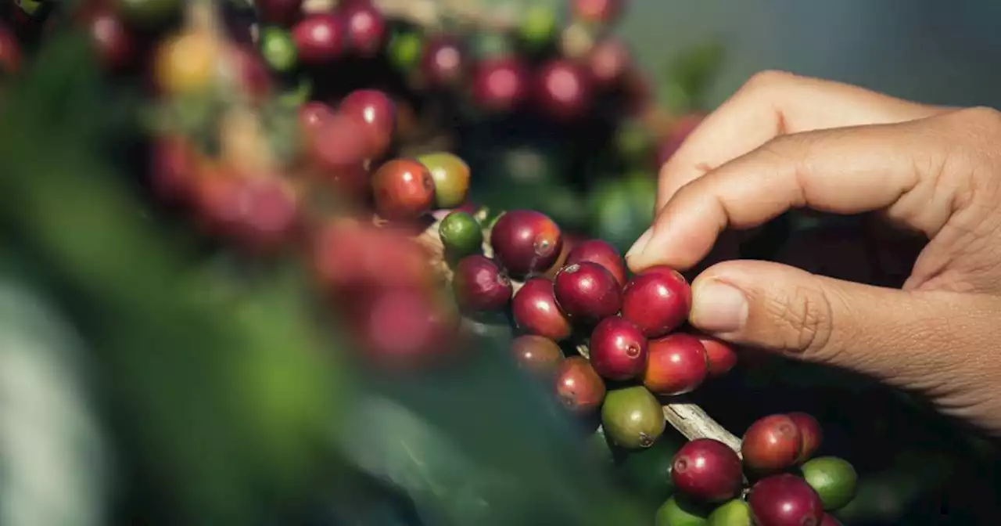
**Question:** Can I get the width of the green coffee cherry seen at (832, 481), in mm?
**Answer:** 12 millimeters

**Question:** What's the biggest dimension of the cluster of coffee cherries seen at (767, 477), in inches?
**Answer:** 1.7 inches

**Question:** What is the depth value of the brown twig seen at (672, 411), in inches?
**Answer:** 11.9 inches

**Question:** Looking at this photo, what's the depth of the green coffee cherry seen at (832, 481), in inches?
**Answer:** 11.6 inches

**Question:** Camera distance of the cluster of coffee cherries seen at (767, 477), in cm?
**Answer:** 29.3 centimeters

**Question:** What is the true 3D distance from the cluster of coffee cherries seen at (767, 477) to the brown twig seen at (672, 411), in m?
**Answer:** 0.025 meters

